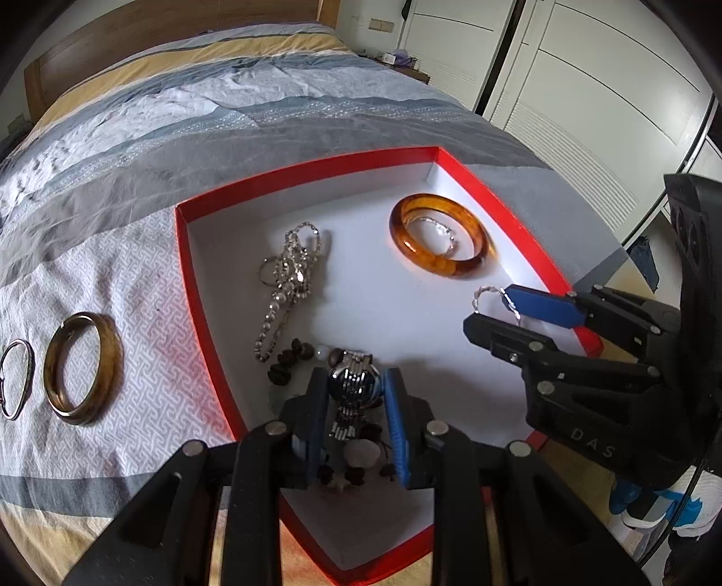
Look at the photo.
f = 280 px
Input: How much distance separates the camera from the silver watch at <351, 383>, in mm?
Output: 119 mm
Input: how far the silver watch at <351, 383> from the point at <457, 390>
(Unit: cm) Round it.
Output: 6 cm
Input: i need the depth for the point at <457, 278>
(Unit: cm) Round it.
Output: 18 cm
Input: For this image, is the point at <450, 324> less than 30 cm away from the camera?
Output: yes
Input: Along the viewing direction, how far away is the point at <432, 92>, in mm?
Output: 494 mm
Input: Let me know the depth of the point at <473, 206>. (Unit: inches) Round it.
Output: 8 in
